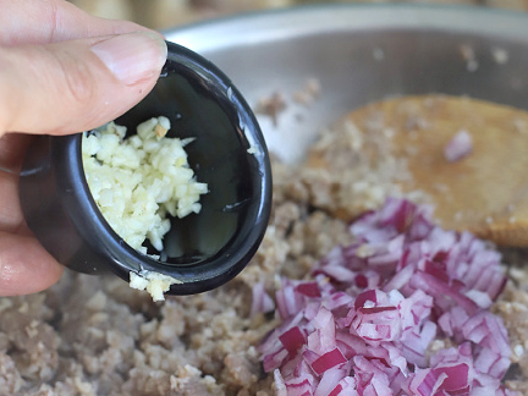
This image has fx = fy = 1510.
the minced garlic seen at 142,186 camera depth:
385 mm
the spot at pixel 324,196 z-depth:
434 mm
the black measuring cup seen at 210,165 distance from lens:
392 mm
the spot at pixel 193,203 distance from viewpoint:
390 mm
the spot at pixel 484,89 depth estimate:
461 mm
distance from camera to the spot at pixel 306,25:
456 mm
